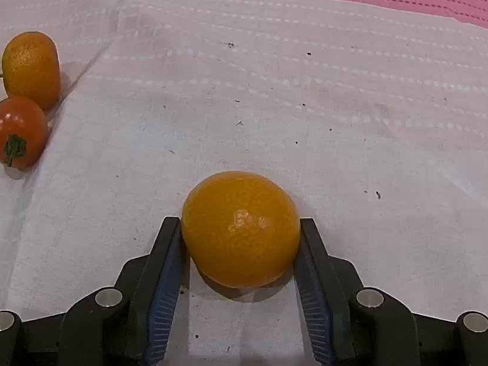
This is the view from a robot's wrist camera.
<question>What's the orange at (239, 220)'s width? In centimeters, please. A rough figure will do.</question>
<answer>The real-world width of the orange at (239, 220) is close to 4 cm.</answer>
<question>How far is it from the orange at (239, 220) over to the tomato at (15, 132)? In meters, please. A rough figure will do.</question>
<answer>The Euclidean distance from the orange at (239, 220) to the tomato at (15, 132) measures 0.10 m.</answer>
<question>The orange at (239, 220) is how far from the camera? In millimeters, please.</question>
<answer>Looking through the camera, the orange at (239, 220) is about 102 mm away.</answer>
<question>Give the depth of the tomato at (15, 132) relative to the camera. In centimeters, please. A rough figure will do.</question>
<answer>The tomato at (15, 132) is at a depth of 13 cm.</answer>
